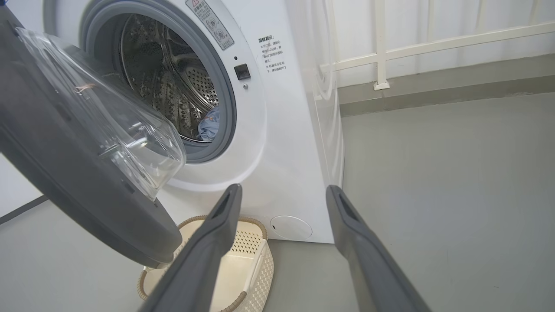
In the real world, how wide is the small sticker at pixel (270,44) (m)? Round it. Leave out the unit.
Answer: 0.03
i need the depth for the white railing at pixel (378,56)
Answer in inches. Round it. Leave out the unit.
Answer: 37
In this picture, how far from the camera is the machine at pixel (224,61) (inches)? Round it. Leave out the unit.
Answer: 13
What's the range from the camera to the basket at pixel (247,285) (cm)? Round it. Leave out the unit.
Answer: 36
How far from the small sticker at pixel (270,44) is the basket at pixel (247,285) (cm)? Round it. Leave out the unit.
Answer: 38
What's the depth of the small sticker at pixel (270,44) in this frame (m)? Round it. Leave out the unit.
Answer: 0.28
